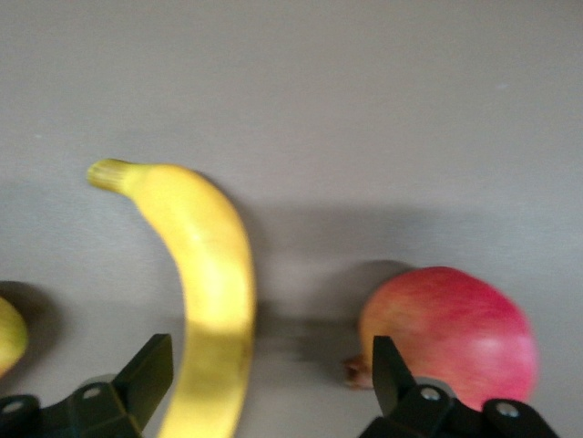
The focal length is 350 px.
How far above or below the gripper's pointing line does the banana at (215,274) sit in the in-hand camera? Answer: A correction of 3.7 centimeters up.
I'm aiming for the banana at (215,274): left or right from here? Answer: Left!
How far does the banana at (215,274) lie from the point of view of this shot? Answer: Somewhere near 17.0 centimeters.
